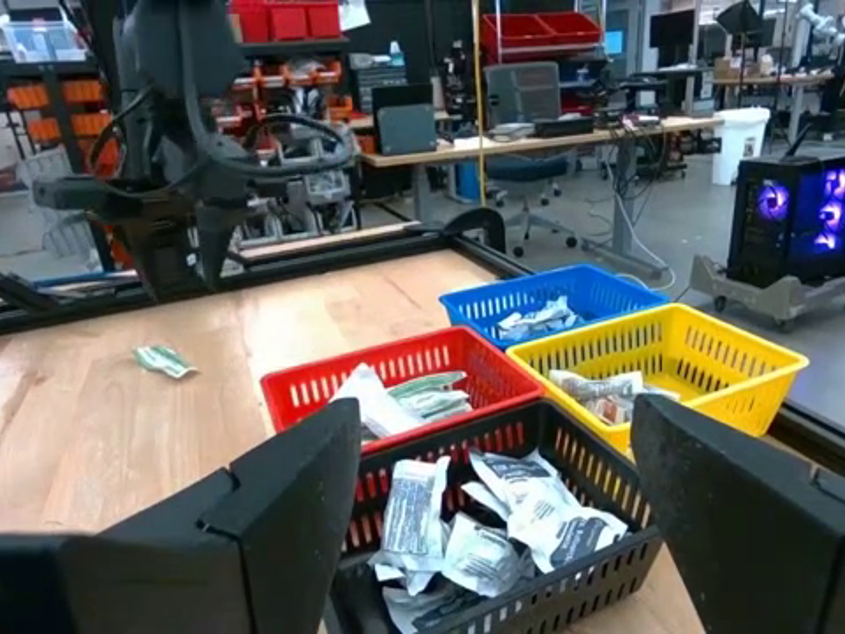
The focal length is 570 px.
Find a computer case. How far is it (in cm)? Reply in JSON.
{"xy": [801, 203], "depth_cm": 216.2}
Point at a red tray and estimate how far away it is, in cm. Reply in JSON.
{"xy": [446, 351], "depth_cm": 42.1}
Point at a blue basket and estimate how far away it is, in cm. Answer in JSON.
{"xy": [602, 296], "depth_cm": 50.3}
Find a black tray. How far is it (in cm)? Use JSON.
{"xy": [564, 596], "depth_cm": 24.0}
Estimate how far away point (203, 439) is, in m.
0.413
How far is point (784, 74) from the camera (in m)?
4.541
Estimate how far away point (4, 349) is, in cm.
59.7
